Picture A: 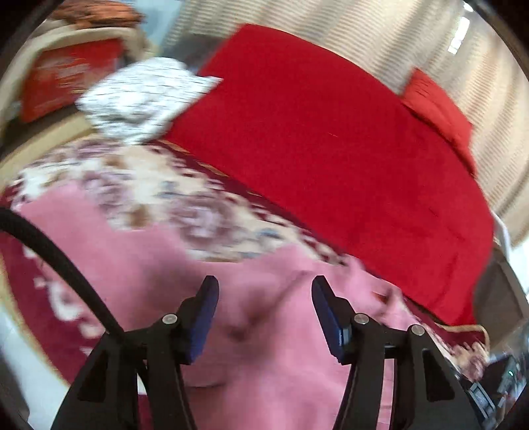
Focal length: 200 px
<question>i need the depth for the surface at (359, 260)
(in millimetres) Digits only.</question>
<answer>475</answer>
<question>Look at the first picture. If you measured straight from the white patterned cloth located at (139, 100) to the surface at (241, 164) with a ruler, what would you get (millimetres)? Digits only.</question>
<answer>299</answer>
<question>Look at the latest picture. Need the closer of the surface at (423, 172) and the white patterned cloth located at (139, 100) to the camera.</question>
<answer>white patterned cloth located at (139, 100)</answer>
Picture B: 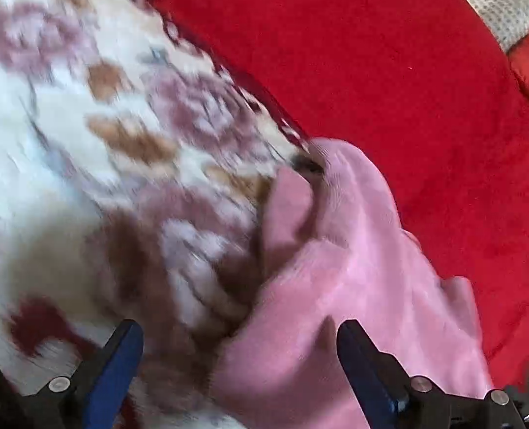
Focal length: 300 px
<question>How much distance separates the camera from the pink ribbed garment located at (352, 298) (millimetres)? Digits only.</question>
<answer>147</answer>
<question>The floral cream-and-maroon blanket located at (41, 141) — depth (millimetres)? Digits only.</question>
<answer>128</answer>
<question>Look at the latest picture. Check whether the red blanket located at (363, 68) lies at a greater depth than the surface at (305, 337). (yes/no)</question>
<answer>yes</answer>
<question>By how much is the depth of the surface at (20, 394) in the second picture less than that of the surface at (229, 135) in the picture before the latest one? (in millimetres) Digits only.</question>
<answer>393</answer>
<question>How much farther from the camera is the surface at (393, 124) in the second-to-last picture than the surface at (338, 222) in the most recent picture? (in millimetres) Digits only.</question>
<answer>286</answer>
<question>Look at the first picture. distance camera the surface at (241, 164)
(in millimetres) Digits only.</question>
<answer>464</answer>
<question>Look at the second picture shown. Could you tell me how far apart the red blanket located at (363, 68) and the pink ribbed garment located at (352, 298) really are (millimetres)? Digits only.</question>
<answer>426</answer>
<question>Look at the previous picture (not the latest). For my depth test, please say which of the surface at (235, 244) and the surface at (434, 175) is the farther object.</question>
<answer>surface at (434, 175)</answer>
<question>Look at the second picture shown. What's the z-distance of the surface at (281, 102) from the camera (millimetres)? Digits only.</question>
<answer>425</answer>
